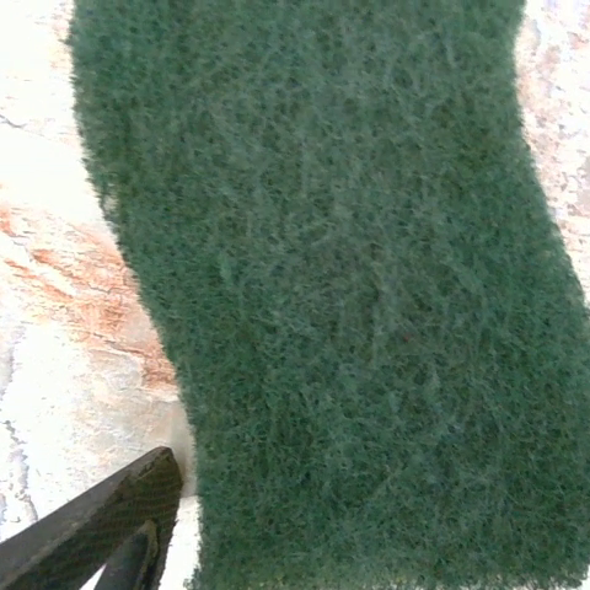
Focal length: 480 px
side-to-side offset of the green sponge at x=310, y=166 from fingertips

The left/right gap between the gripper fingers and the green sponge at x=310, y=166 measures 1.0 centimeters left.

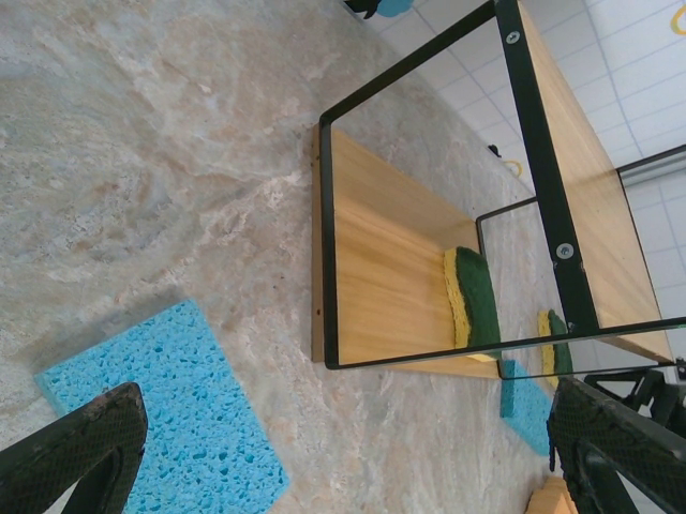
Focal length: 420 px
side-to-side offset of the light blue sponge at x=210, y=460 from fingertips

The left/right gap between the gripper fingers and the light blue sponge at x=210, y=460 measures 6.6 centimeters left.

